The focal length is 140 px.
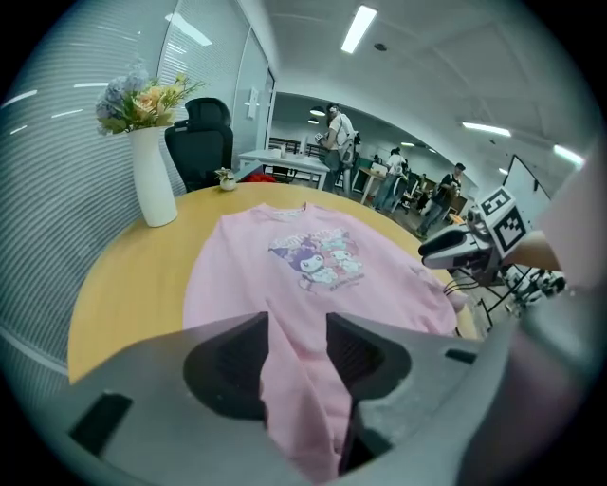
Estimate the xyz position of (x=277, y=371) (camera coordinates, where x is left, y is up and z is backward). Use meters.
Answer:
(0.025, -0.137, -0.121)

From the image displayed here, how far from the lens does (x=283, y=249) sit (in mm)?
289

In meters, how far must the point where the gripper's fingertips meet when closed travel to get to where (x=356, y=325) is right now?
0.039

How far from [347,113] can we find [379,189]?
94.32 inches

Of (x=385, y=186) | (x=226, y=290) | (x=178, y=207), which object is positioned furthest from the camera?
(x=385, y=186)

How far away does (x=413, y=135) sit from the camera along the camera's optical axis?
2637mm

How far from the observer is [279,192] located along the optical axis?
0.584m

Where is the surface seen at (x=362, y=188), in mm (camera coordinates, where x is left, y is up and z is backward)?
(-1720, 1529, -3659)

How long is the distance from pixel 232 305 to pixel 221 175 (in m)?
0.494

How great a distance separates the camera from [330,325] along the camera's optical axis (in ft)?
0.337

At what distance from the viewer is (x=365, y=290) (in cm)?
23.8

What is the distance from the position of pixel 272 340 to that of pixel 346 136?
76.39 inches

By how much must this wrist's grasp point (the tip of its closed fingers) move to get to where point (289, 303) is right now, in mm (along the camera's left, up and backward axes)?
(24, -33, -84)

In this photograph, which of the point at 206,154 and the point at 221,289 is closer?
the point at 221,289

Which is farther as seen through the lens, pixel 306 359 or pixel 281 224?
pixel 281 224

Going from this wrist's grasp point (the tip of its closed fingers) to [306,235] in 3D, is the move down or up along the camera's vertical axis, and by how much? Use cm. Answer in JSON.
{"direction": "up", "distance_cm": 7.1}

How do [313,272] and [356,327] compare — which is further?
[313,272]

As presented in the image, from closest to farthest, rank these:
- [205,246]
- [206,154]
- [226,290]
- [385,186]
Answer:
[226,290] → [205,246] → [206,154] → [385,186]

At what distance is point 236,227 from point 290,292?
0.644 ft

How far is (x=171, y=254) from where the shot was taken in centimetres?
22.3

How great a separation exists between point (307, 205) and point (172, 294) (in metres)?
0.407

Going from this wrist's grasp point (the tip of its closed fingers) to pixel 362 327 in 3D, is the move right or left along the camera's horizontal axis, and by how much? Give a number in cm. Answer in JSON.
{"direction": "right", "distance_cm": 3.0}

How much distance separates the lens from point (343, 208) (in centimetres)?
56.6

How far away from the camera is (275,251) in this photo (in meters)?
0.280

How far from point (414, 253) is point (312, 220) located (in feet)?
1.138

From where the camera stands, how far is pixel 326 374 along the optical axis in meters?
0.124

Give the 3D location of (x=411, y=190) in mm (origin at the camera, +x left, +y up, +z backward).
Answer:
(-3303, 1588, -3521)
